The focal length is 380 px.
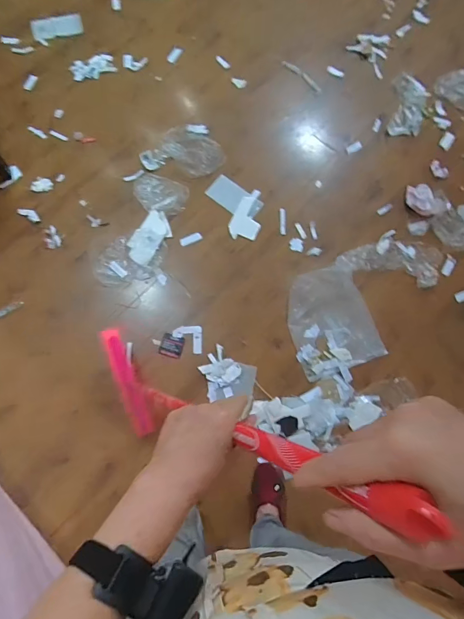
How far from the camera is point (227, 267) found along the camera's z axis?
1.325 m

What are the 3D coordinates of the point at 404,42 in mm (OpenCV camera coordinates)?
(707, -1093, 1539)

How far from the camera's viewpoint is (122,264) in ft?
4.242

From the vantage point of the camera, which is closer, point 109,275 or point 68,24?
point 109,275

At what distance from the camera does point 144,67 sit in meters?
1.531

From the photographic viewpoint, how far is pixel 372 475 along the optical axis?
19.9cm

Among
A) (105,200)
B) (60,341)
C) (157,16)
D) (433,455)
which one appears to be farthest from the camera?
(157,16)

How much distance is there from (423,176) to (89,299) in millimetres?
1308

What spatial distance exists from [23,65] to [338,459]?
6.223 ft

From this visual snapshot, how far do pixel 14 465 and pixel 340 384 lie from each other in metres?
1.029

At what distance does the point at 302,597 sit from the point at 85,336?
3.773 ft

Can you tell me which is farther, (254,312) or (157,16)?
(157,16)

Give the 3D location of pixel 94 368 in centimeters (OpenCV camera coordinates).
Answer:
(-44.8, 19.1, 122.4)

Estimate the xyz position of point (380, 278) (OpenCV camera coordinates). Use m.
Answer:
(0.525, -0.108, 1.333)

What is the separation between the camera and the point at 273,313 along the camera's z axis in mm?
1285

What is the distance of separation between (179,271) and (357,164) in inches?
31.60

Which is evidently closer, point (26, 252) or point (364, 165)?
point (26, 252)

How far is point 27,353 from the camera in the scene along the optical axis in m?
1.231

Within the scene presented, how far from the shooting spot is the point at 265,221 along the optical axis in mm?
1371

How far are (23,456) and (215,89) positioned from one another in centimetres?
154.2

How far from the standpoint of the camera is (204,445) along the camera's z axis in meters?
0.350

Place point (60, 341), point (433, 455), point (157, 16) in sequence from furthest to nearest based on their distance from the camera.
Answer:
1. point (157, 16)
2. point (60, 341)
3. point (433, 455)

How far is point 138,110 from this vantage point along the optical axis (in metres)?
1.566
